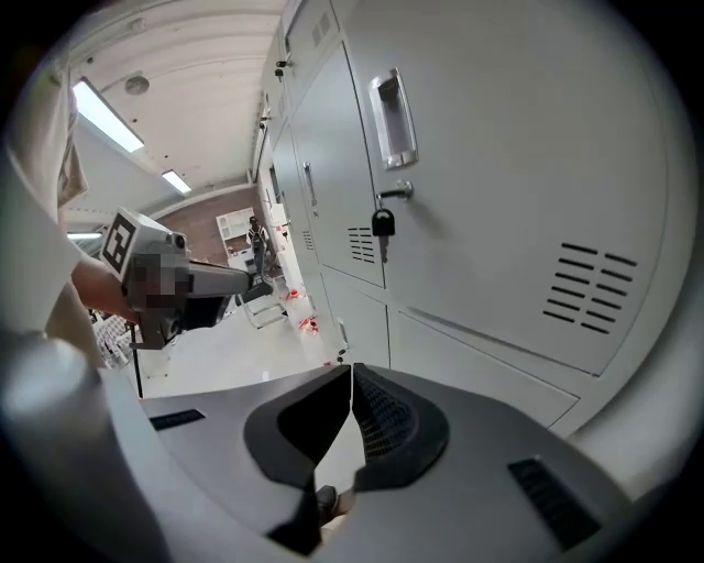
<question>What's the extra depth of the aisle floor seen at (220, 352) beyond the locker door seen at (495, 198)?
A: 162.8 centimeters B: 82.5 centimeters C: 21.2 centimeters D: 41.8 centimeters</question>
<answer>A</answer>
<question>What's the extra depth of the point at (407, 267) beyond the point at (425, 216)?
A: 2.4 centimeters B: 4.5 centimeters</question>
<answer>B</answer>
<question>What's the extra depth of the point at (322, 282) beyond the key seen at (382, 225)?
A: 73.9 centimeters B: 39.1 centimeters C: 20.6 centimeters</question>
<answer>B</answer>
